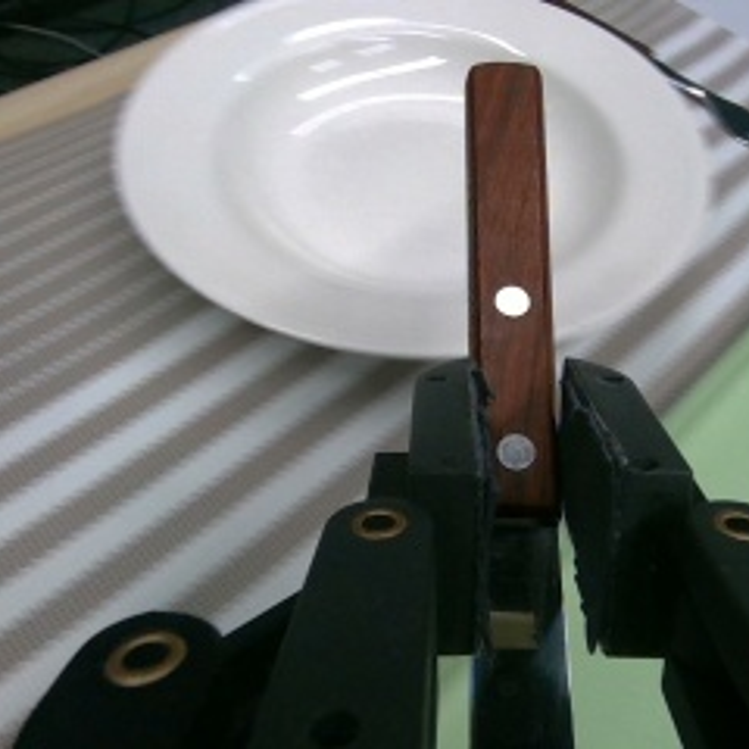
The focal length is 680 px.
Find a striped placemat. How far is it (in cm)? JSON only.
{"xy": [85, 454], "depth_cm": 20.5}
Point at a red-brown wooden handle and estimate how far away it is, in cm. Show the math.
Position in the image: (510, 341)
Edge pixels: (468, 292), (549, 291)
Size in pixels = √((549 − 468)² + (292 − 291)²) = 81 px
Real size ≈ 1.2 cm
Distance from the camera = focal length × real size / size in pixels = 680 × 1.2 / 81 = 10.1 cm
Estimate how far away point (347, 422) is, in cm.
21.8
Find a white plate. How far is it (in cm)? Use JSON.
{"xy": [291, 145], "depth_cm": 27.6}
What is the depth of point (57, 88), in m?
0.314
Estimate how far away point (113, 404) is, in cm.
21.4
